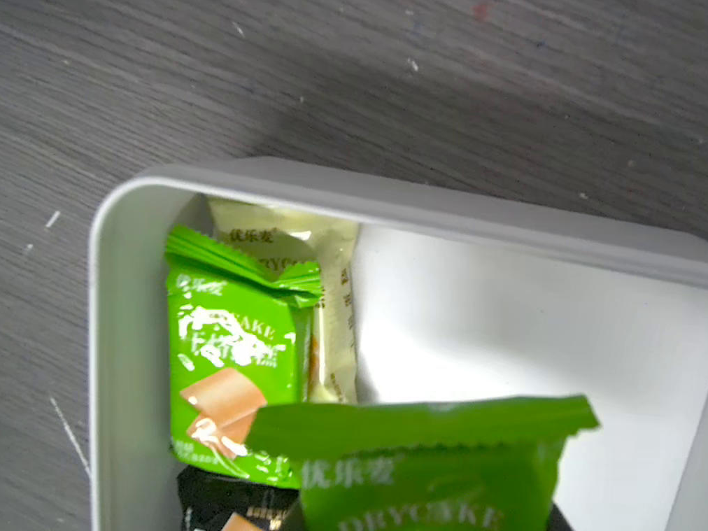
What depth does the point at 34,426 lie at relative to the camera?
0.25 meters

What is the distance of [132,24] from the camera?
18.2cm

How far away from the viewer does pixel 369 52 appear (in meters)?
0.16

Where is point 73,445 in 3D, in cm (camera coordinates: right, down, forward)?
(-12.2, 7.5, 24.2)

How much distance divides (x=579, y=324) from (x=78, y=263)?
7.78 inches

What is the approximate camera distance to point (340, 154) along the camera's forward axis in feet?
0.55

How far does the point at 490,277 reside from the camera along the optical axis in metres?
0.16

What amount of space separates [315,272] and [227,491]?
0.08m

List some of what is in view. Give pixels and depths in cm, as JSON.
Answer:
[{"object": "cream packet", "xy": [336, 296], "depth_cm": 15.7}, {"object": "held green packet", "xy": [425, 529], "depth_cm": 7.0}]

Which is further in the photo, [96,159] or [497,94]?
[96,159]

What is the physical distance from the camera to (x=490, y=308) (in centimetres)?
16.1

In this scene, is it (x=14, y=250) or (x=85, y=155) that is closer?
(x=85, y=155)

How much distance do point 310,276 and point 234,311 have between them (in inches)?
0.97

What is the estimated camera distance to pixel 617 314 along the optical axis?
0.15m

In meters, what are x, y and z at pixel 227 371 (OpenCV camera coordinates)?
(-0.037, 0.030, 0.156)

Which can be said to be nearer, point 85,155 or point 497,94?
point 497,94

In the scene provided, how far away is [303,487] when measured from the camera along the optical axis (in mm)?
72
